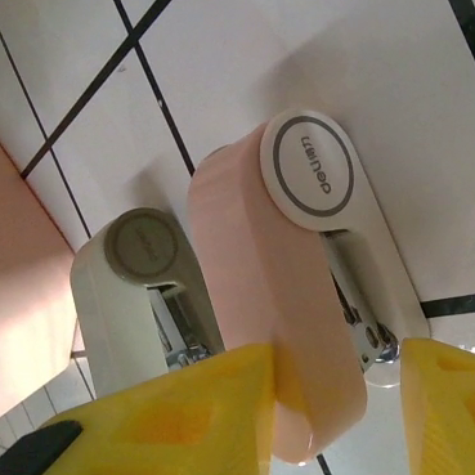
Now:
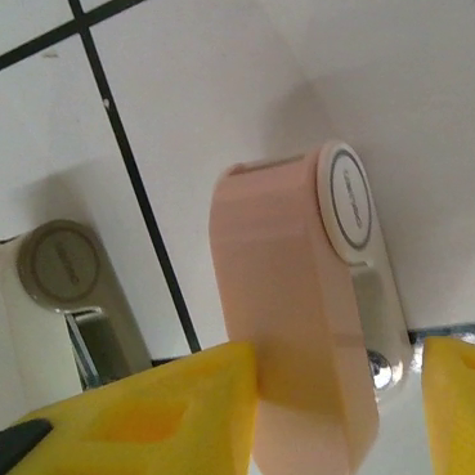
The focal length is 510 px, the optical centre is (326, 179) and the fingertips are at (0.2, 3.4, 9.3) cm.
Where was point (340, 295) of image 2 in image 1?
[304, 267]
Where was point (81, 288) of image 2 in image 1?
[161, 265]
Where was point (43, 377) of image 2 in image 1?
[133, 348]
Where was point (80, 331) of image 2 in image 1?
[166, 302]
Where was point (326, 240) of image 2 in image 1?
[275, 209]
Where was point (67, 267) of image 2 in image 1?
[147, 247]
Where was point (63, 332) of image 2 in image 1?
[147, 306]
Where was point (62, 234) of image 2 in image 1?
[140, 220]
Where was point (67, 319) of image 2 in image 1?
[151, 293]
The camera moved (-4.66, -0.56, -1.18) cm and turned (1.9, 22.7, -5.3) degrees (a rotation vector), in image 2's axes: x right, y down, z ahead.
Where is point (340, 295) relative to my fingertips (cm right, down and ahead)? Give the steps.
In image 1: (304, 267)
Lens distortion: small
Without the rotation = (304, 267) rotated by (-1.9, -22.7, 5.3) degrees = (75, 282)
Shift in x = 75 - 340 = -265 px
Pixels from centre = 75 - 326 = -251 px
Depth = (focal length * move right - pixels from centre * move ahead) / shift = (510 * (-4.66) - (-251) * (-1.18)) / (-265) = (-2376.6 - 296.18) / (-265) = -2672.78 / (-265) = 10.1 cm
Right of the camera = (x - centre x) * depth / focal length = (340 - 326) * 10.1 / 510 = 0.3 cm
Down from the camera = (y - centre y) * depth / focal length = (295 - 179) * 10.1 / 510 = 2.3 cm
From the fingertips = (right, down, depth) - fingertips = (0.3, 2.3, 10.1) - (0.2, 3.4, 9.3) = (0.1, -1.1, 0.8) cm
Would closing now pinch that exact spot? maybe
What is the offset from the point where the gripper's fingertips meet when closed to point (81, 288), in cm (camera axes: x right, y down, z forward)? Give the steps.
In image 1: (161, 265)
Lens distortion: small
Without the rotation = (161, 265) rotated by (-1.9, -22.7, 5.3) degrees = (-125, 276)
Shift in x = -125 - 81 = -206 px
Pixels from centre = -125 - 326 = -451 px
Depth = (focal length * move right - pixels from centre * move ahead) / shift = (510 * (-4.66) - (-451) * (-1.18)) / (-206) = (-2376.6 - 532.18) / (-206) = -2908.78 / (-206) = 14.1 cm
Right of the camera = (x - centre x) * depth / focal length = (81 - 326) * 14.1 / 510 = -6.8 cm
Down from the camera = (y - centre y) * depth / focal length = (288 - 179) * 14.1 / 510 = 3.0 cm
From the fingertips = (right, down, depth) - fingertips = (-6.8, 3.0, 14.1) - (0.2, 3.4, 9.3) = (-7.0, -0.4, 4.8) cm
Would closing now pinch that exact spot? no
